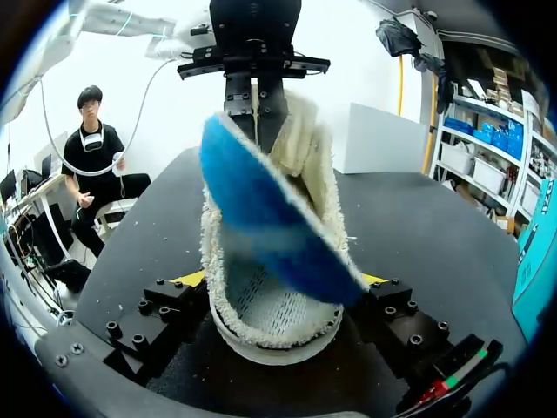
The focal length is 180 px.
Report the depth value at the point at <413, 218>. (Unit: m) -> approx. 0.202 meters
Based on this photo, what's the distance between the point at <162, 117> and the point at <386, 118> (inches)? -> approx. 57.5 inches
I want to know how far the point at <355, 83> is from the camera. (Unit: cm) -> approx. 127.4 centimeters
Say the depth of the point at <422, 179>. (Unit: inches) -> approx. 14.0 inches
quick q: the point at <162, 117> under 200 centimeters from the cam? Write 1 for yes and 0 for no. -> 1
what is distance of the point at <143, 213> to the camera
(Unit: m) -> approx. 0.196 meters
